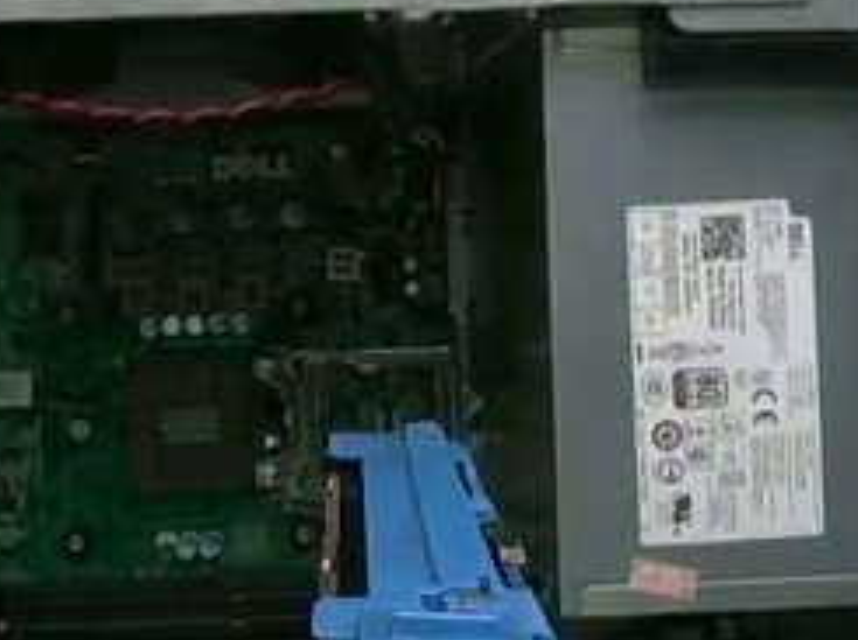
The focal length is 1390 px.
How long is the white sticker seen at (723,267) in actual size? 3.0 inches
